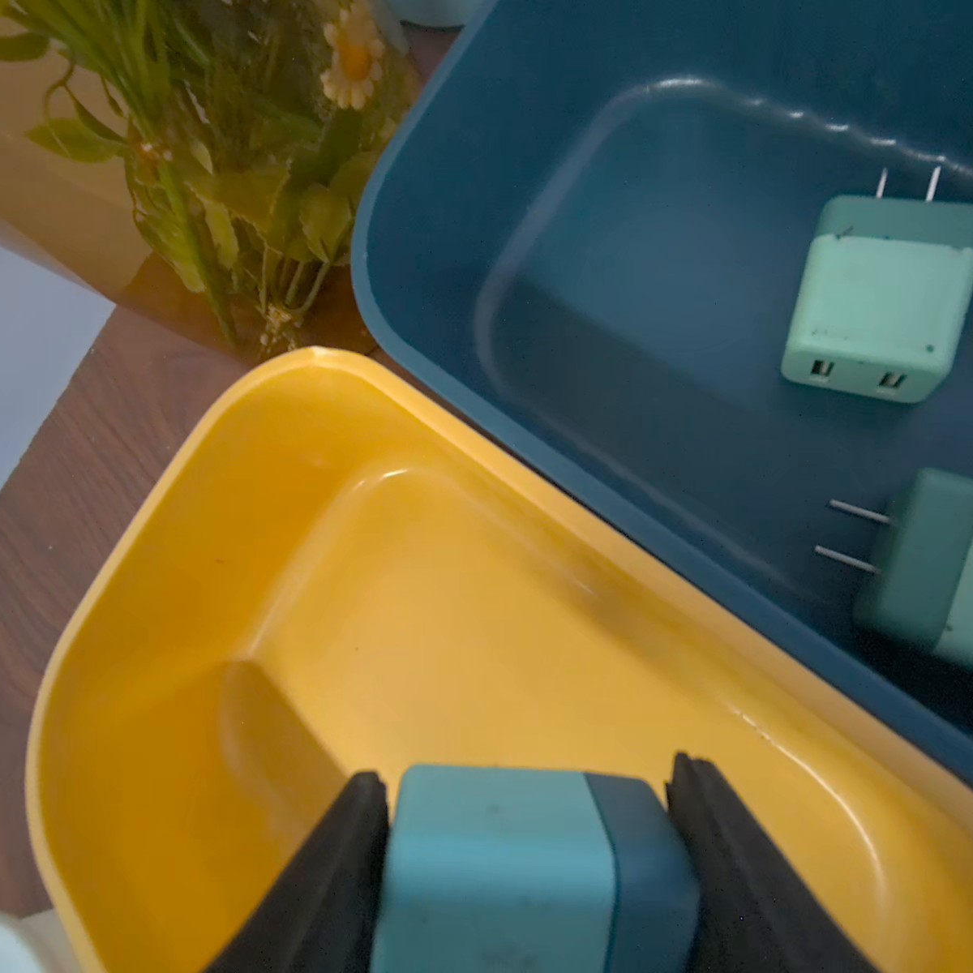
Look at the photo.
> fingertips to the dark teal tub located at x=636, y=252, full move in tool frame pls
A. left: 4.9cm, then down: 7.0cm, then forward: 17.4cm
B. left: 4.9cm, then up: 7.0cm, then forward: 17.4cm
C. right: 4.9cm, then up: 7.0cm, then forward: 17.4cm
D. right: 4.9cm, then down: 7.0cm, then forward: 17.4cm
C. right: 4.9cm, then up: 7.0cm, then forward: 17.4cm
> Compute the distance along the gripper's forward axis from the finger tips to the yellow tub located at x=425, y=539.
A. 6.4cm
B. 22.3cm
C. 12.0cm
C. 12.0cm
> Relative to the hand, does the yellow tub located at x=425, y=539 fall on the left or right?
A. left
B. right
A. left
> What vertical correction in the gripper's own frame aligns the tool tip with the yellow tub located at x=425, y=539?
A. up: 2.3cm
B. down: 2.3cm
B. down: 2.3cm
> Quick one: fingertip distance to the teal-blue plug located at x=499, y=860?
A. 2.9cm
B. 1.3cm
A. 2.9cm
